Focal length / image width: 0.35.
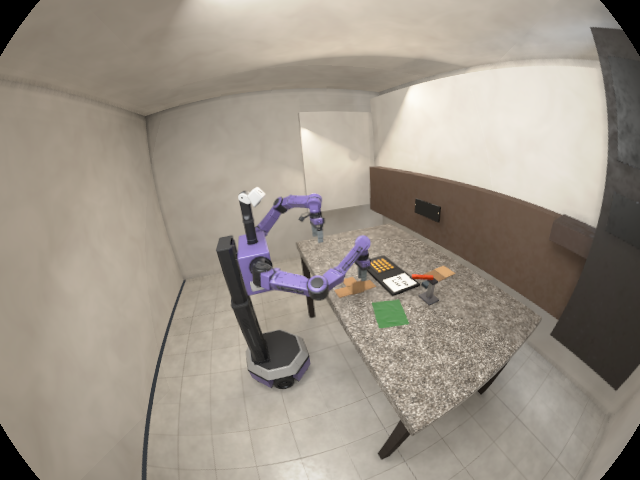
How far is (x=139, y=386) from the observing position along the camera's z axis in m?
1.15

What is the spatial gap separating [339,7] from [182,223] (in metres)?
3.09

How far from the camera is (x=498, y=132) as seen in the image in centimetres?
108.9

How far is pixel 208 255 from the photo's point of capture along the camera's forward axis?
3061 mm

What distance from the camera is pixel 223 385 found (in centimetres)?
147.2

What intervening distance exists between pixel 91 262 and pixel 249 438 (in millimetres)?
1731

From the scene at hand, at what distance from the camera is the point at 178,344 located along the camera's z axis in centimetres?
185.5

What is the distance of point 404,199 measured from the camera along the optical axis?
2081mm

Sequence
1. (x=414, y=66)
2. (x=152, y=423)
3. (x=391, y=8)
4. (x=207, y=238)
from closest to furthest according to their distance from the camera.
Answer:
(x=391, y=8), (x=152, y=423), (x=414, y=66), (x=207, y=238)

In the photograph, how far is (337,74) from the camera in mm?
2091

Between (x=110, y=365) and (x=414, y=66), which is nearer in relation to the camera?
(x=110, y=365)

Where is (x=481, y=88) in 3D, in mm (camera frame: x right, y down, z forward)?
(1201, -1127, 1067)

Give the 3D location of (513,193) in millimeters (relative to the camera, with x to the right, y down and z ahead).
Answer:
(1353, -325, 1116)

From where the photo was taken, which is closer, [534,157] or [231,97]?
[534,157]

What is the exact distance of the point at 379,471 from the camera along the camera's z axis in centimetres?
79.6

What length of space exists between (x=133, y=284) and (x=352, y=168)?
2872mm

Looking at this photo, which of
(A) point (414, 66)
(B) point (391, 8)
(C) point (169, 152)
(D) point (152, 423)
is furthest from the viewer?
(C) point (169, 152)

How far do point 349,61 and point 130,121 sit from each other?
253.2cm

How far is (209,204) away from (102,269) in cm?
181.4

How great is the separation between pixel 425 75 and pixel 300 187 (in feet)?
7.52

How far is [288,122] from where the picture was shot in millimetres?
2745

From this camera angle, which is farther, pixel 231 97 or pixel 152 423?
pixel 231 97

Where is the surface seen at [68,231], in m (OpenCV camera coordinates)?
(-1.709, -0.058, 0.803)
